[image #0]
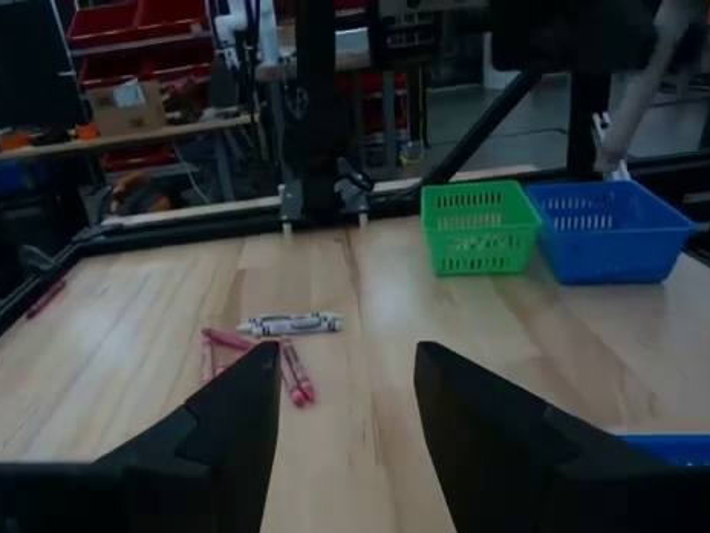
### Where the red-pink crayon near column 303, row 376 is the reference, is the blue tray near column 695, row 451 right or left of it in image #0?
right

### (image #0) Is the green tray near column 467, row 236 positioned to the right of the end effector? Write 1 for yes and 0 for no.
1

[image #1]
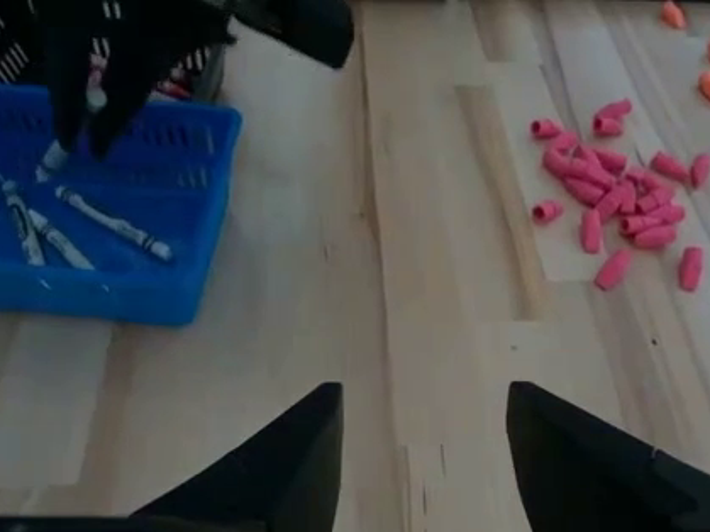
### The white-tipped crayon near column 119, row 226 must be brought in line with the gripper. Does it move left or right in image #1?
right

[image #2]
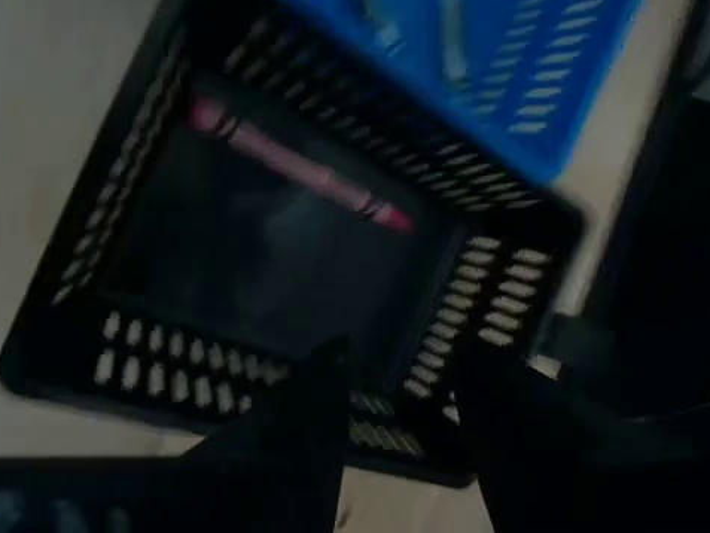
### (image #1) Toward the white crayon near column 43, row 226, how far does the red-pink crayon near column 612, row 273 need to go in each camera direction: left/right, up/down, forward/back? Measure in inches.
left by 12.3 / up by 1.0 / back by 0.8

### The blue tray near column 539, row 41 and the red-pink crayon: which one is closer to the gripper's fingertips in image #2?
red-pink crayon

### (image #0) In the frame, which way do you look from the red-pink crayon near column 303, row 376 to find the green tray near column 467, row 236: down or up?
up

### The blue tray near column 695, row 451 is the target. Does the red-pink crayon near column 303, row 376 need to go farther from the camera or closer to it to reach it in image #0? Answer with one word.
closer

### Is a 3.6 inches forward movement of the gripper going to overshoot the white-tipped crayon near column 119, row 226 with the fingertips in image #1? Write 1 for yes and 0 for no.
0

